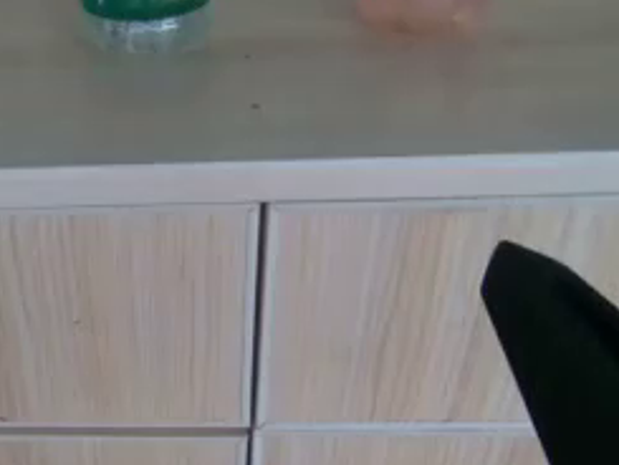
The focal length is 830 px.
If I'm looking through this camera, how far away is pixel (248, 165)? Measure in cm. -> 35.3 cm
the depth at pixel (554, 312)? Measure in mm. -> 115 mm
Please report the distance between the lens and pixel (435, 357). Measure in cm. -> 41.6 cm
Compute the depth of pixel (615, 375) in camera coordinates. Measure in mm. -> 103 mm
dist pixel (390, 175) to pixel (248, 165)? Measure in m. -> 0.058 m
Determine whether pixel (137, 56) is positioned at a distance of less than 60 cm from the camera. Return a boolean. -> true
